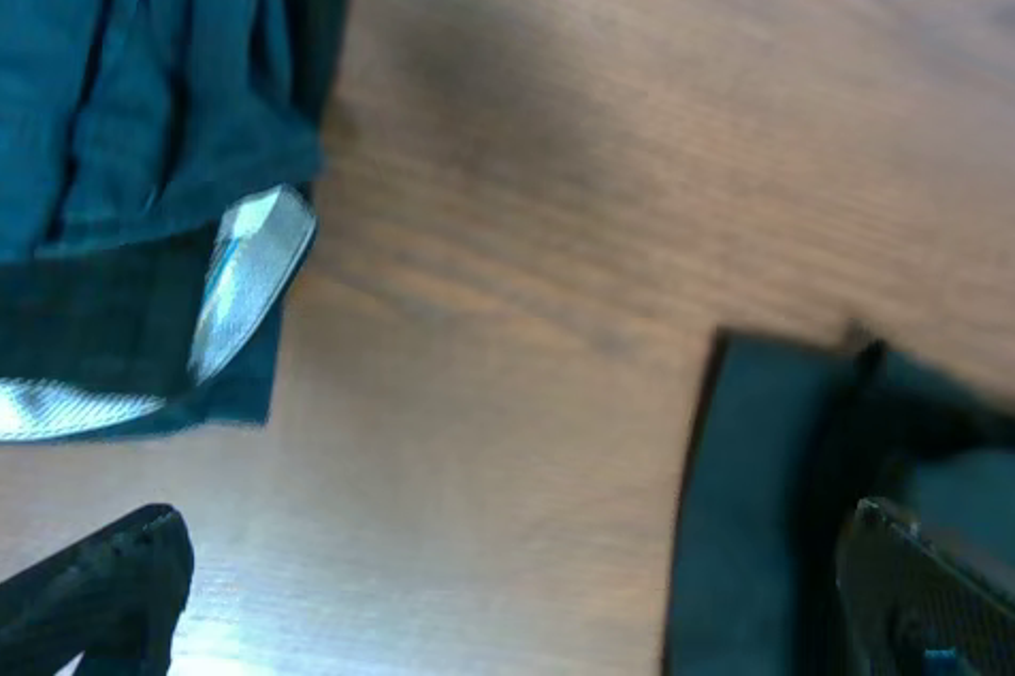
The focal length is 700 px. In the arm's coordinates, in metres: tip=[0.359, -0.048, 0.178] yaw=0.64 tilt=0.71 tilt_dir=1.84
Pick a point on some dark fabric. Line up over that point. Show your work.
Dark fabric: at (832, 429)
Going straight down, the gripper lands at: (372, 469)
Error right in the picture ≈ 0.214 m
Error up in the picture ≈ 0.016 m
Picture right, in the arm's axes = (cos(yaw), sin(yaw)) = (cos(0.64), sin(0.64)) = (0.802, 0.597)
Picture up, in the arm's axes = (-sin(yaw), cos(yaw)) = (-0.597, 0.802)
Move = error right × picture right + error up × picture up = 0.214 × (0.802, 0.597) + 0.016 × (-0.597, 0.802) = (0.162, 0.141) m
Goal = tip + move = (0.359, -0.048) + (0.162, 0.141) = (0.521, 0.093) m
Length of the move = √(0.162² + 0.141²) = 0.215 m
Lined up before the move (within 0.02 m)? 0.215 ≥ 0.02, so no
